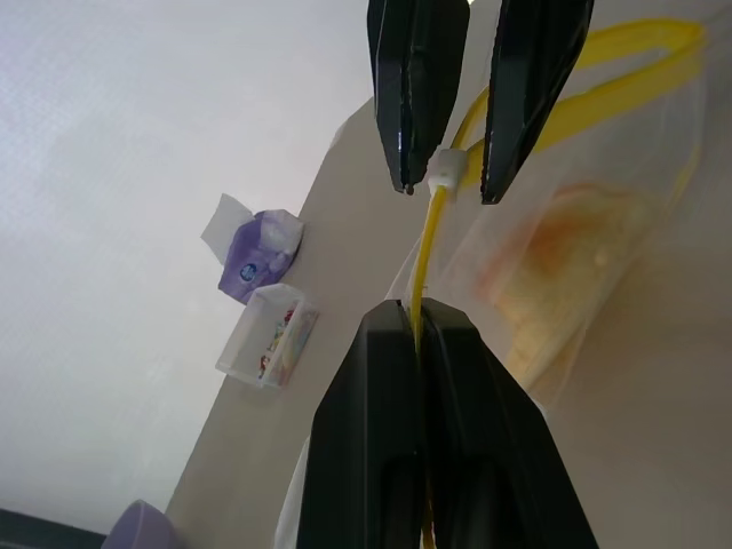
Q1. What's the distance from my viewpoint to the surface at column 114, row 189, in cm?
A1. 73.3 cm.

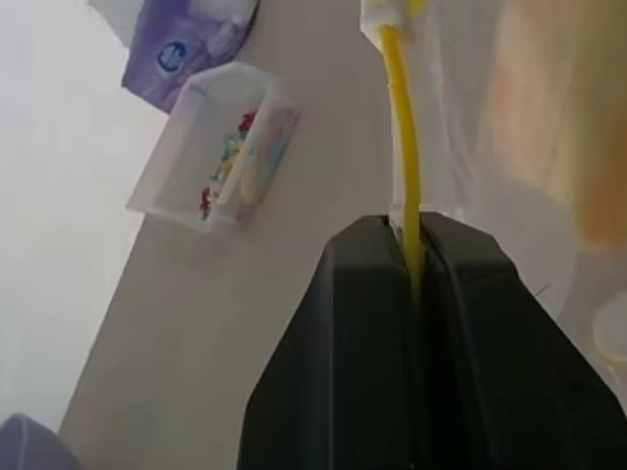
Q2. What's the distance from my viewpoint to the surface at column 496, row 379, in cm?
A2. 6.5 cm.

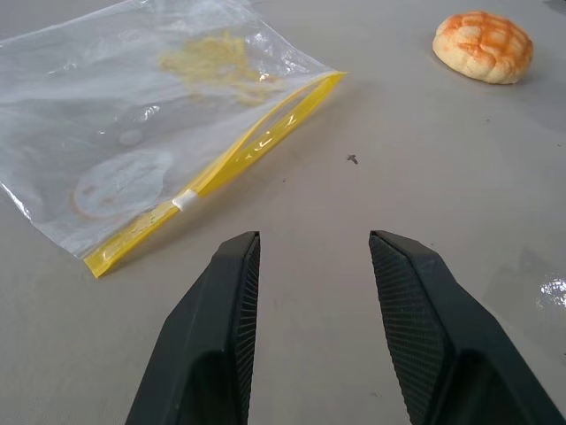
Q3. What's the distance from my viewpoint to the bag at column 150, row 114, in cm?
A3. 22.1 cm.

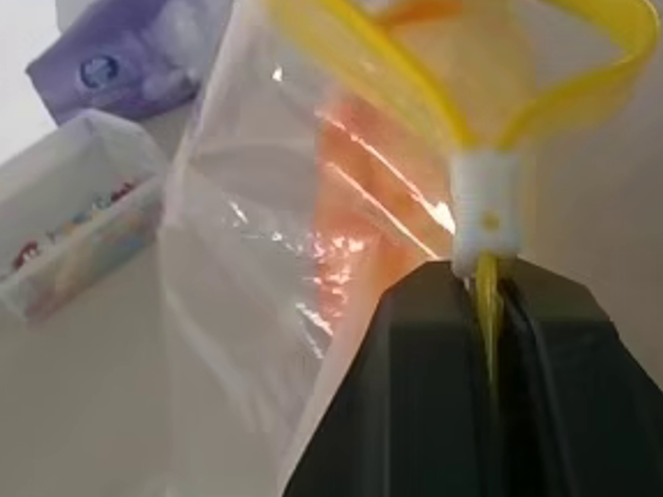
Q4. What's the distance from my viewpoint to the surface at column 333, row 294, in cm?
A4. 14.1 cm.

